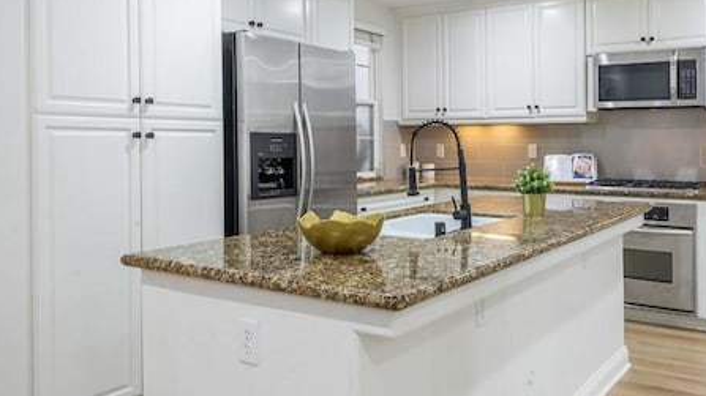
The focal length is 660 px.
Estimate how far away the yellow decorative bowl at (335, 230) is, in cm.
192.2
